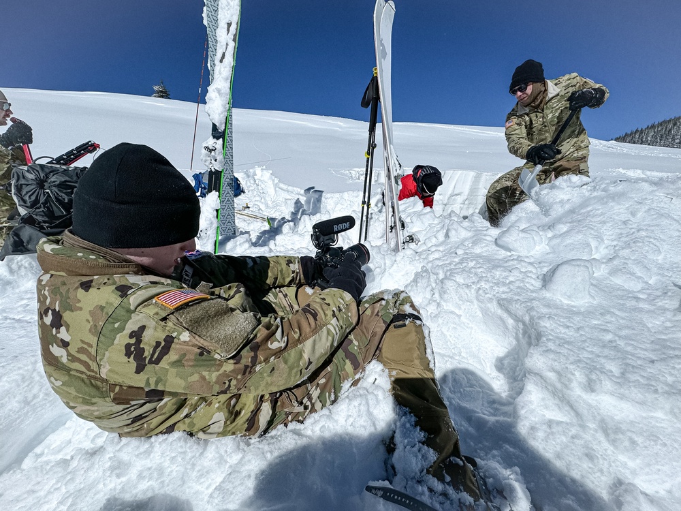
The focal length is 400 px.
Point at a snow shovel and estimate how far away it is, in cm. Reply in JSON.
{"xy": [532, 177], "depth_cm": 256.5}
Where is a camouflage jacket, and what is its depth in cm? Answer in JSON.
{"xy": [173, 337], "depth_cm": 87.8}
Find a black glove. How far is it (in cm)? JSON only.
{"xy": [347, 276], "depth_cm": 142.6}
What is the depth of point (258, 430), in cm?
113.8
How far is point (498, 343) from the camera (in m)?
1.506
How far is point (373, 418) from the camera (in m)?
1.208
